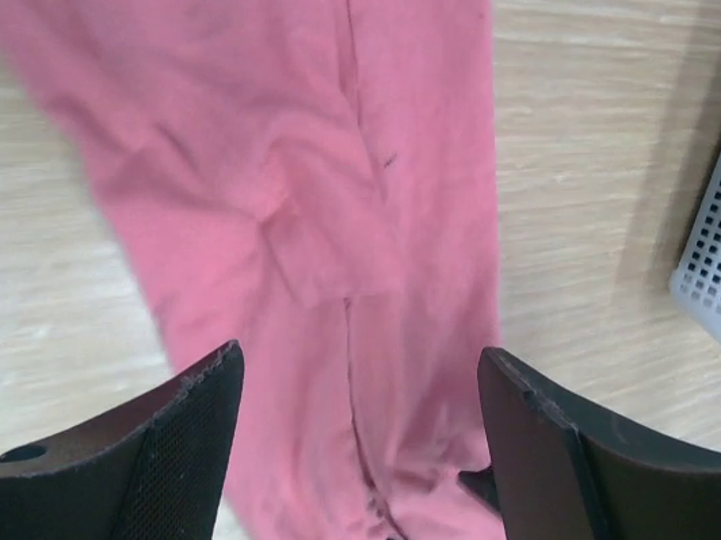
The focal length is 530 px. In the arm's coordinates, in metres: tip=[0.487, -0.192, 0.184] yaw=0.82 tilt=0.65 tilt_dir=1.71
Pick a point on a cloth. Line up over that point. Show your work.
Cloth: pixel (277, 121)
Where the gripper would land: (237, 221)
Gap right in the picture: about 0.020 m
Gap up in the picture: about 0.052 m
Picture right, in the arm's axes = (cos(yaw), sin(yaw)) = (cos(0.82), sin(0.82)) = (0.682, 0.731)
Picture up, in the arm's axes = (-sin(yaw), cos(yaw)) = (-0.731, 0.682)
Move = gap right * picture right + gap up * picture up = 0.020 * (0.682, 0.731) + 0.052 * (-0.731, 0.682) = (-0.024, 0.050) m
Target = tip + move = (0.487, -0.192) + (-0.024, 0.050) = (0.463, -0.142) m
Length of the move = sqrt((-0.024)^2 + 0.050^2) = 0.055 m
Lined up before moving (within 0.02 m)? 0.055 >= 0.02, so no
